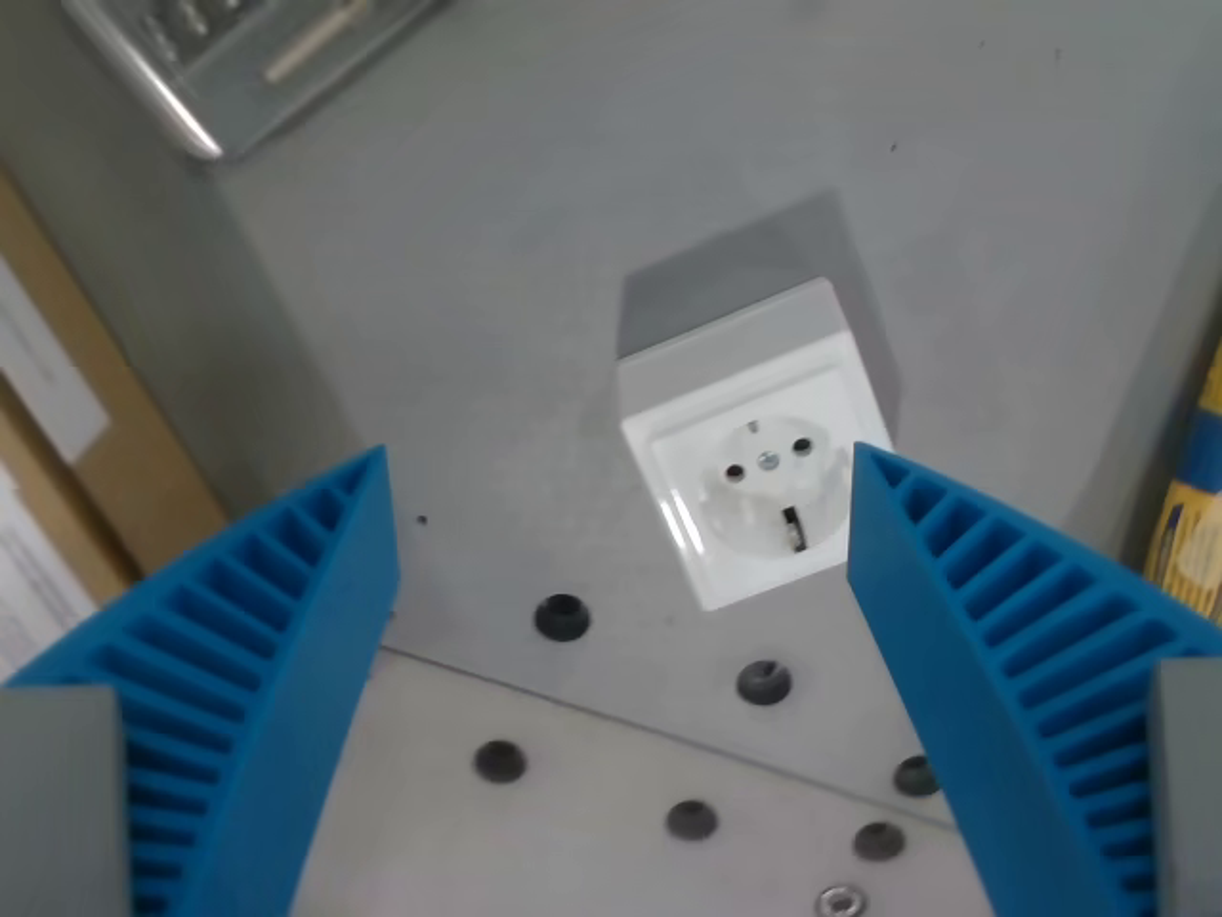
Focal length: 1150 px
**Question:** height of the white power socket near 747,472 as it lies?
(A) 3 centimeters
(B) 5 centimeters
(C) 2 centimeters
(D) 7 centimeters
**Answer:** B

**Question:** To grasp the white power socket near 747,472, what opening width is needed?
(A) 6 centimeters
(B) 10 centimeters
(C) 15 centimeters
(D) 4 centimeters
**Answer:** A

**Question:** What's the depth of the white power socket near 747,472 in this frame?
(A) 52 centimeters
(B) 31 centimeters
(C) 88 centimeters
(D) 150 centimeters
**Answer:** B

